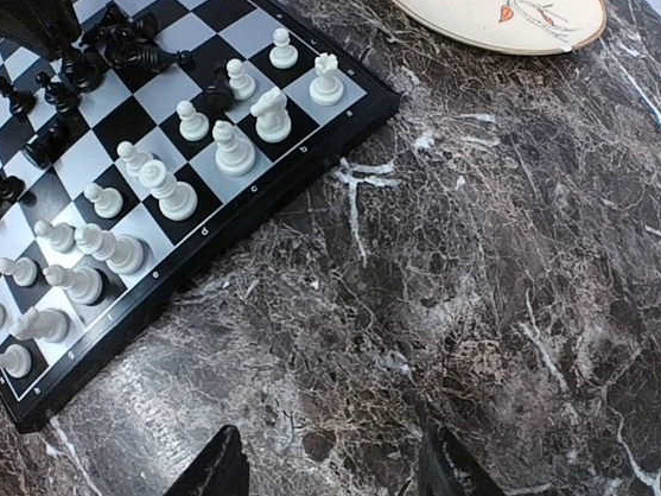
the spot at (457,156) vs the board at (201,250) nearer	The board at (201,250)
